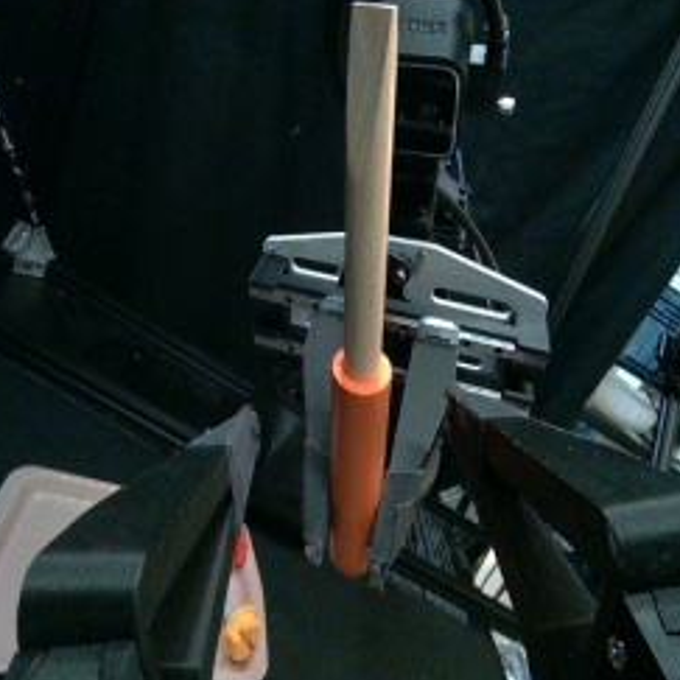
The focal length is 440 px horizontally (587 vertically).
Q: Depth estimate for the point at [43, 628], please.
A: 69 millimetres, roughly.
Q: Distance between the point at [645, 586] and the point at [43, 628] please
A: Around 97 millimetres.
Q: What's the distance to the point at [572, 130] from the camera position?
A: It's roughly 720 millimetres from the lens.
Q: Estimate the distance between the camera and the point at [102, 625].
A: Approximately 69 millimetres.
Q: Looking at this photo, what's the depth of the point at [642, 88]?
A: Roughly 699 millimetres.
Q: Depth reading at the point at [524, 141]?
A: It's roughly 728 millimetres from the lens.
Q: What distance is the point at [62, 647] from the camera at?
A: Close to 69 millimetres.
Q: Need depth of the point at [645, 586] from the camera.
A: About 70 millimetres.
